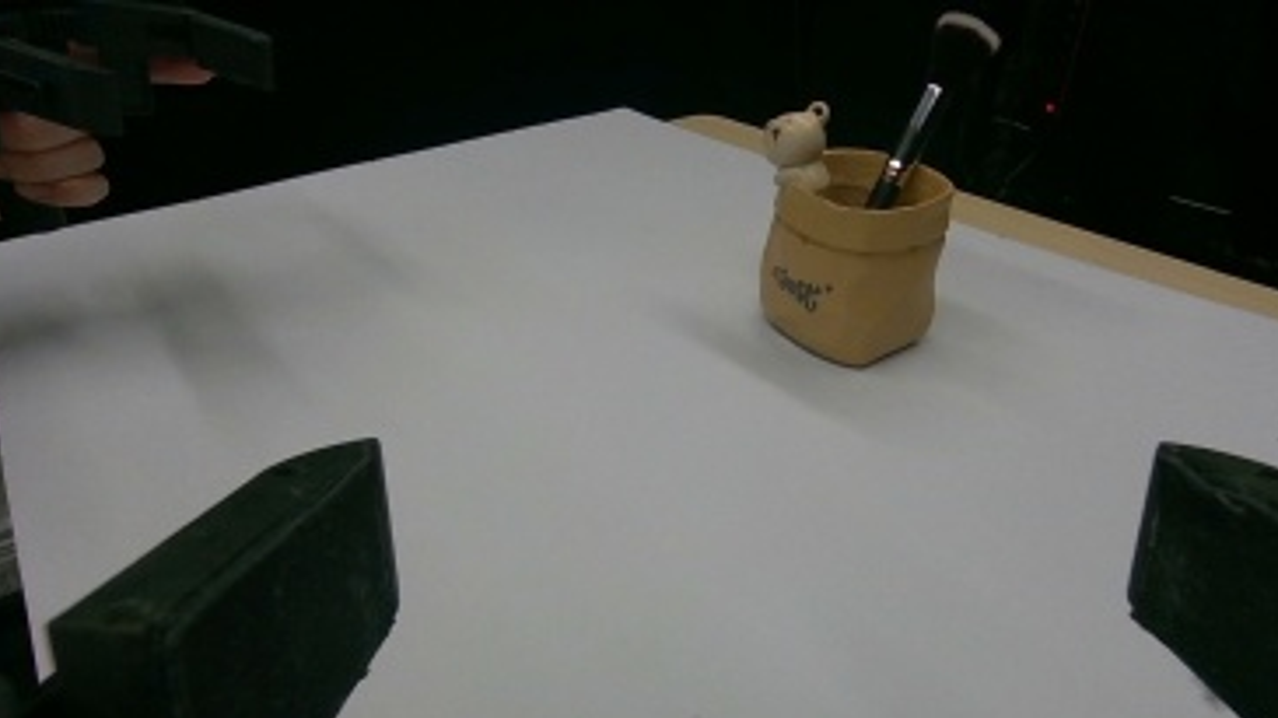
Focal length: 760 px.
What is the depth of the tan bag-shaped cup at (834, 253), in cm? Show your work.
Real size ≈ 7.3 cm
Edge pixels: (769, 242), (932, 270)
Size in pixels = sqrt((932 - 769)^2 + (270 - 242)^2) = 165 px
Distance from the camera = focal length * real size / size in pixels = 760 * 7.3 / 165 = 33.6 cm
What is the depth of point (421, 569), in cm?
25.6
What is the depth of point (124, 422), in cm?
32.5
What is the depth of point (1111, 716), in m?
0.209
